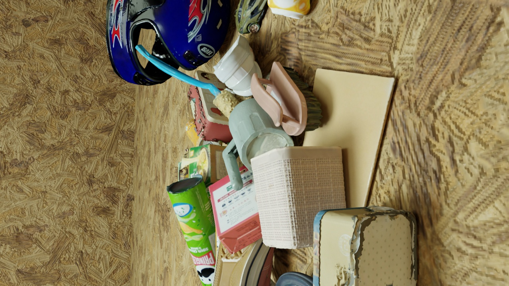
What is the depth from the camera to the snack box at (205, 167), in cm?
74.6
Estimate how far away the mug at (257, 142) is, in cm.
56.3
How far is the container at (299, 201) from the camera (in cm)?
44.1
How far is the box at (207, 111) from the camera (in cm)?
78.6
